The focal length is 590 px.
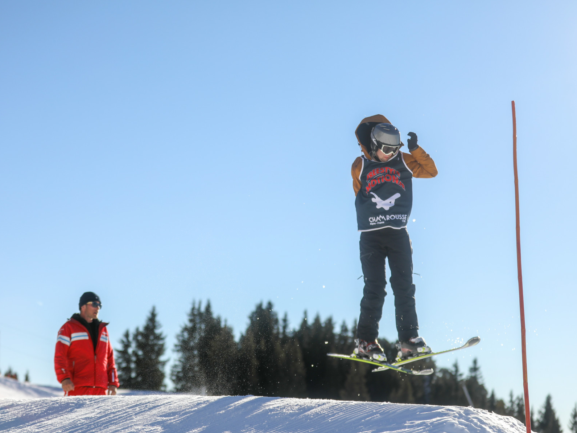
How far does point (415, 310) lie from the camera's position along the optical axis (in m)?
6.40

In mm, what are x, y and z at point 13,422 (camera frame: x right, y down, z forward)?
(-2698, 2023, 5716)

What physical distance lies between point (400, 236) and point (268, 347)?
51753 millimetres

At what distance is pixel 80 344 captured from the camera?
296 inches

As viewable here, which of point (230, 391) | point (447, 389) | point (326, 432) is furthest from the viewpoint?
point (447, 389)

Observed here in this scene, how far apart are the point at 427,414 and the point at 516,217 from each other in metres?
1.80

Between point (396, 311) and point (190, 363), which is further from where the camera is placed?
point (190, 363)

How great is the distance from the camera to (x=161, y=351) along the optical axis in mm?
65130

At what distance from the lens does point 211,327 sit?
154 ft

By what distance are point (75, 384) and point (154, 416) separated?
8.50 feet

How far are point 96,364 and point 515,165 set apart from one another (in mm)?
5564

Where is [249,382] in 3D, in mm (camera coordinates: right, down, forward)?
(-3521, 15068, 53477)

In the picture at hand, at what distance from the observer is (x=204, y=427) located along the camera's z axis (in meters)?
5.04

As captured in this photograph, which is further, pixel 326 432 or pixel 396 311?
pixel 396 311

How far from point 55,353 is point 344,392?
2301 inches

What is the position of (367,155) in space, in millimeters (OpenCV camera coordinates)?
(873, -680, 6601)

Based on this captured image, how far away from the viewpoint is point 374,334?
258 inches

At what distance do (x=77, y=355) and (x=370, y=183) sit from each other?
4.32 metres

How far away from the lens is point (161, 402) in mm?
6025

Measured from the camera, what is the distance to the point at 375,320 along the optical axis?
6548 mm

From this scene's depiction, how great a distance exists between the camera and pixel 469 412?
4684 mm

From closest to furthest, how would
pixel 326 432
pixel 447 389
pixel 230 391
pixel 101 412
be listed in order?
pixel 326 432 < pixel 101 412 < pixel 230 391 < pixel 447 389

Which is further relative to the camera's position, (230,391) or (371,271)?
(230,391)
